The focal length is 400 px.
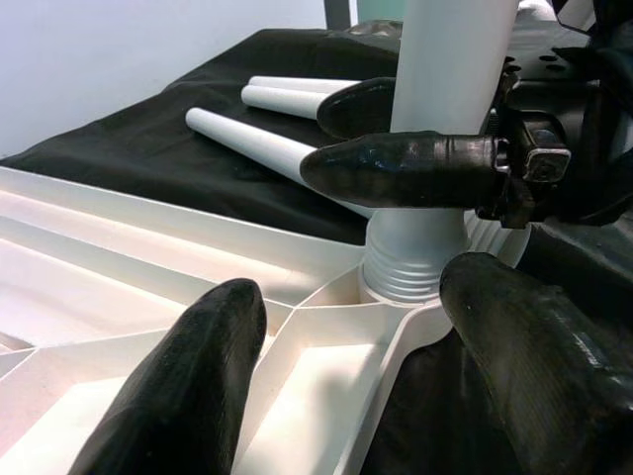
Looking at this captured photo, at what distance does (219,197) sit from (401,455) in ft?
0.77

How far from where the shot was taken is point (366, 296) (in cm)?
21.1

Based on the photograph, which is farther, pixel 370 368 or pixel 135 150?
pixel 135 150

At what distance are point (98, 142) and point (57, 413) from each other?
361 millimetres

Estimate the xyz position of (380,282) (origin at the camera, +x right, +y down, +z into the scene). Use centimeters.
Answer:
(2.9, 2.4, 20.2)

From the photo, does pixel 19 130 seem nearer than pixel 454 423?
No

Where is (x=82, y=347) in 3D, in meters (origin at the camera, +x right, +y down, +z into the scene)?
(-0.128, 0.060, 0.212)

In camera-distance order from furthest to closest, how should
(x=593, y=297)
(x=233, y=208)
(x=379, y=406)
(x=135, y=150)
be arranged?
1. (x=135, y=150)
2. (x=233, y=208)
3. (x=593, y=297)
4. (x=379, y=406)

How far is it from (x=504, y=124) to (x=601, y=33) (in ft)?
0.14

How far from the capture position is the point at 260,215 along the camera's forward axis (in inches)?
12.13

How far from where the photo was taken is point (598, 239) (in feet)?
0.82

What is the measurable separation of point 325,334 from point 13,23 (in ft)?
1.79

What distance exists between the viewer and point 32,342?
9.12 inches

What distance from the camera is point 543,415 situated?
6.4 centimetres

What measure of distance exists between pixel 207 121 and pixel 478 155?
0.36 metres

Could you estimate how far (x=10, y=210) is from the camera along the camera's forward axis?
348 mm

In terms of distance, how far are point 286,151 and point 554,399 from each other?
0.31 meters

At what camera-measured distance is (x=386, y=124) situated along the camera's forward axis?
0.20 meters

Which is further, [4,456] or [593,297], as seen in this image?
[593,297]

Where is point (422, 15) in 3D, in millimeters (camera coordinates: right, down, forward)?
(34, -73, 133)

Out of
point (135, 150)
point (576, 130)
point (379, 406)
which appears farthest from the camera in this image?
point (135, 150)

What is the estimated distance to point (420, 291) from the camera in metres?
0.19

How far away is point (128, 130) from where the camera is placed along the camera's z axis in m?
0.47
